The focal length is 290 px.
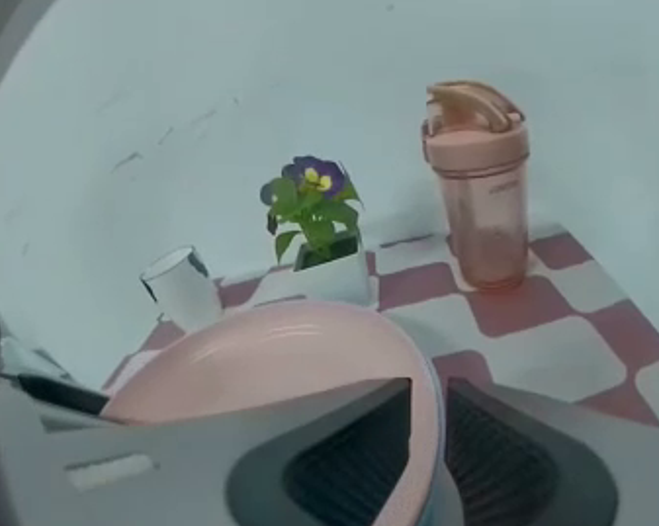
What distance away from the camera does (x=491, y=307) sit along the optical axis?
23.2 centimetres

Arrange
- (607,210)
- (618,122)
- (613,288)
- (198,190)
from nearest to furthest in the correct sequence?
(613,288)
(618,122)
(607,210)
(198,190)

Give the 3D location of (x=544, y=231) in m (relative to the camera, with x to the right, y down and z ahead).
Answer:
(0.253, -0.034, 0.286)

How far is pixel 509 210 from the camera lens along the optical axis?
0.660 ft

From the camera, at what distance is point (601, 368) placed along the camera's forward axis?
13.8 cm

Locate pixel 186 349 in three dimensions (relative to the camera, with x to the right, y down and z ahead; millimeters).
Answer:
(-123, 72, 254)

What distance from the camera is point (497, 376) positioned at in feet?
0.586

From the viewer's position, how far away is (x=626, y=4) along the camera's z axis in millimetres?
146

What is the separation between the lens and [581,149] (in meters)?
0.255

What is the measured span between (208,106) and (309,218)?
0.810 feet

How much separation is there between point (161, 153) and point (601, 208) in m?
0.647

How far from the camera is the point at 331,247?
28.4 centimetres

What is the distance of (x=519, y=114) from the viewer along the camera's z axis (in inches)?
6.67

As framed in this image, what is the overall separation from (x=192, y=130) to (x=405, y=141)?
0.970 ft

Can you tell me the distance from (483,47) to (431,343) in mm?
317

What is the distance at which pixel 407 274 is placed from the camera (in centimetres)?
32.6

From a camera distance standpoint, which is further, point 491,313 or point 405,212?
point 405,212

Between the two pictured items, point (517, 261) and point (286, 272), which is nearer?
point (517, 261)

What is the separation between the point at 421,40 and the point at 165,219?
1.525ft

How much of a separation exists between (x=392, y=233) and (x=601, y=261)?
1.079 ft

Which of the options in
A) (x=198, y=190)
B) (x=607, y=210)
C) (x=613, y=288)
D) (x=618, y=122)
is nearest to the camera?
(x=613, y=288)

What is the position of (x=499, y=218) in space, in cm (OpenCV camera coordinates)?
(13.5, -3.5, 20.7)
